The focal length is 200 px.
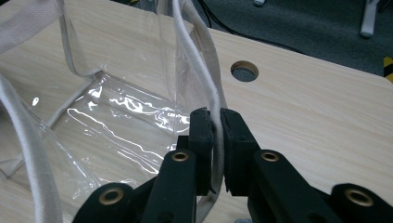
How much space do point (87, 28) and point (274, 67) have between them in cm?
37.9

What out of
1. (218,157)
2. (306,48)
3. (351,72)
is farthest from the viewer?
(306,48)

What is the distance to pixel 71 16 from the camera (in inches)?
17.00

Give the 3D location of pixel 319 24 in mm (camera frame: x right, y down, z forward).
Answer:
(865, -607, 1404)

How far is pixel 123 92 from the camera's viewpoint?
1.084 ft

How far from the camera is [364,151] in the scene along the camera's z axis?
0.283 meters

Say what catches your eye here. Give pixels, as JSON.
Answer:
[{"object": "white rim cord", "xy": [215, 99]}]

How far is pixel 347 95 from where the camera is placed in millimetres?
331

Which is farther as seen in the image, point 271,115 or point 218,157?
point 271,115

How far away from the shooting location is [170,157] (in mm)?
69

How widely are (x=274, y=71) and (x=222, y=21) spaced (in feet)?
3.926

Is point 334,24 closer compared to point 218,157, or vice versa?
point 218,157

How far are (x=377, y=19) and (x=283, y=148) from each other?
70.44 inches

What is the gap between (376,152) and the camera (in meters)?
0.281

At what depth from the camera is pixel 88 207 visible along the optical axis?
52 millimetres

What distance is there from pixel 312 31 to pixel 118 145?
60.46 inches

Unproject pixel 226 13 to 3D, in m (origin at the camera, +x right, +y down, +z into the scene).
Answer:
(0.221, -0.709, 1.458)

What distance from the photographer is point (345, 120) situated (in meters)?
0.308
